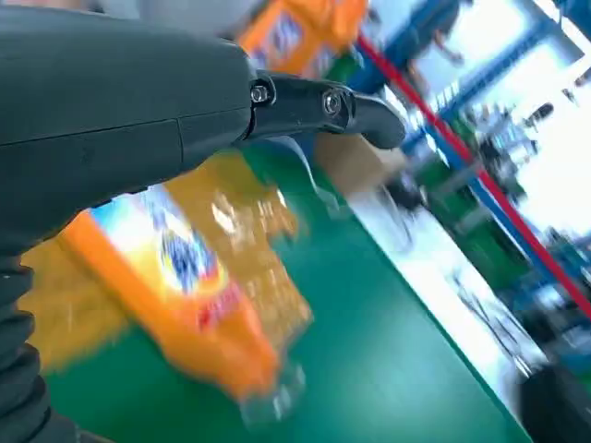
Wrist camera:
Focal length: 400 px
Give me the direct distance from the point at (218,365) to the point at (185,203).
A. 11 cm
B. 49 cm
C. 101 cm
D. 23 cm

D

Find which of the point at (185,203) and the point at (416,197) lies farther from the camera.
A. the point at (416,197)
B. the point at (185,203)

A

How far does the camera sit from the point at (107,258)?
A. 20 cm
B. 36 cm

B

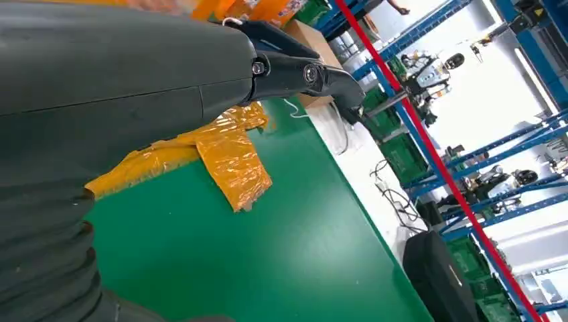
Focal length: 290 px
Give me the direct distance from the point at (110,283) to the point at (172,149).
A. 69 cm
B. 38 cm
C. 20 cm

C

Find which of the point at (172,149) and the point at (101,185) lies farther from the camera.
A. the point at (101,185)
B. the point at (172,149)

B

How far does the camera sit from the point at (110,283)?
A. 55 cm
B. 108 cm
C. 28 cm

C

